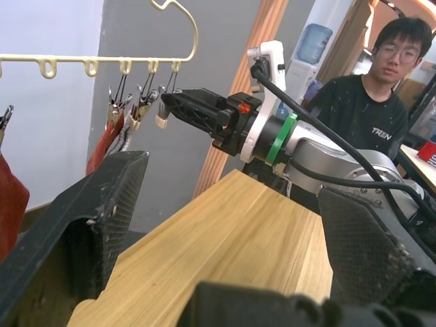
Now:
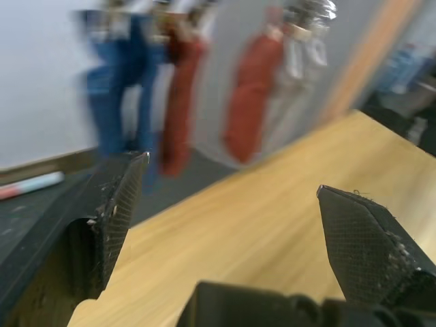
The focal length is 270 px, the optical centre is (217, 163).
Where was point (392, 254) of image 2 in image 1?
on the gripper
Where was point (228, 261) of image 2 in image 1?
out of view
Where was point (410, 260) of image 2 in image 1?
on the gripper
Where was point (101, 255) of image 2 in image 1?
on the gripper
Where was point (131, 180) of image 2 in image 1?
on the gripper
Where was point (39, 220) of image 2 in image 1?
on the gripper
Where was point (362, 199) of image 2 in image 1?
on the gripper
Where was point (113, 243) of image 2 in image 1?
on the gripper
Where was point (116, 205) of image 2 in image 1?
on the gripper
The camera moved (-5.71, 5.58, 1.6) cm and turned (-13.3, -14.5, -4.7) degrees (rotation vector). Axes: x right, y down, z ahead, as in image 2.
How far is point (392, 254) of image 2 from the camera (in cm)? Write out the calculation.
Match in image 1: it moves with the camera, so can't triangulate
Estimated depth: about 6.5 cm
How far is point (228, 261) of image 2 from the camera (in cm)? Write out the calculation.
Match in image 1: out of view, so can't triangulate
Estimated depth: about 28.3 cm
